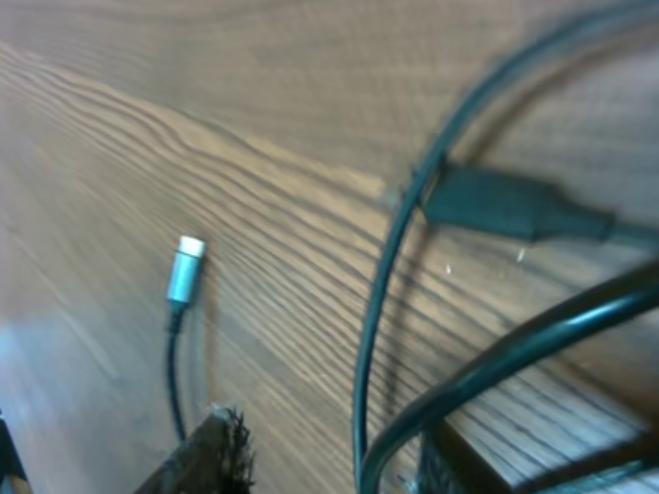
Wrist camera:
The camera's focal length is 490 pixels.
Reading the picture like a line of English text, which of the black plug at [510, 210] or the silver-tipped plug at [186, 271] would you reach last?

The black plug

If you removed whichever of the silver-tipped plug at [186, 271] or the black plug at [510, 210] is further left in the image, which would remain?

The black plug

